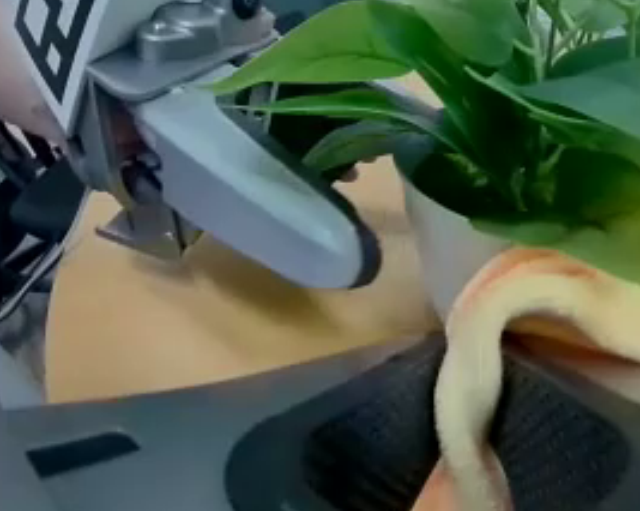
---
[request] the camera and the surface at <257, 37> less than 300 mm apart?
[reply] Yes.
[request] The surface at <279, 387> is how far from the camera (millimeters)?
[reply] 89 mm.
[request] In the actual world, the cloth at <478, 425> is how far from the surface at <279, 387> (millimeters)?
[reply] 55 mm.
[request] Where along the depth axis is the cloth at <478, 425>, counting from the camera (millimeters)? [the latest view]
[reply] 96 mm.
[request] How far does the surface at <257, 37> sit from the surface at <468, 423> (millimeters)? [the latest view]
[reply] 181 mm.
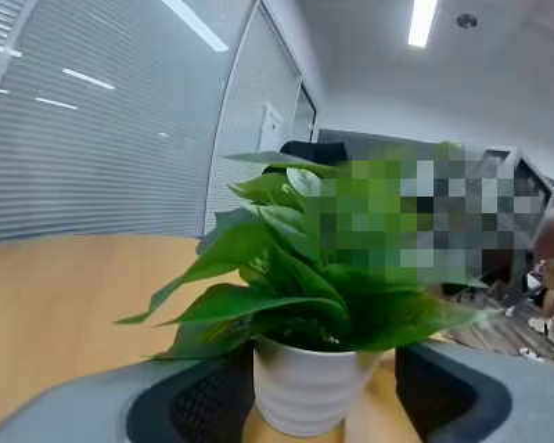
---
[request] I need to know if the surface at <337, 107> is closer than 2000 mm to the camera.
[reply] No.
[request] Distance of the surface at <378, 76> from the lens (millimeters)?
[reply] 2757 mm.
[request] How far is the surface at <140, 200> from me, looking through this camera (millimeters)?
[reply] 959 mm.
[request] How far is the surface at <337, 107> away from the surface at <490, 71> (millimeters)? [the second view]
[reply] 2587 mm.
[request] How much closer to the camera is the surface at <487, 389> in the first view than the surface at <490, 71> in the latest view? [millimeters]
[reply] 1671 mm.
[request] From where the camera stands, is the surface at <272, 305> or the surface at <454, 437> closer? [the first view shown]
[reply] The surface at <454, 437>.
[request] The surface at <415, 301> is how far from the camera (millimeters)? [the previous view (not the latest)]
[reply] 229 mm.
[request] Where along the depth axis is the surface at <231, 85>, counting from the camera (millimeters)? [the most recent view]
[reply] 1357 mm.
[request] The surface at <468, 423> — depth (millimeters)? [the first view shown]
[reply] 97 mm.
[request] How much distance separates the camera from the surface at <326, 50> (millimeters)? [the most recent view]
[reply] 2766 mm.
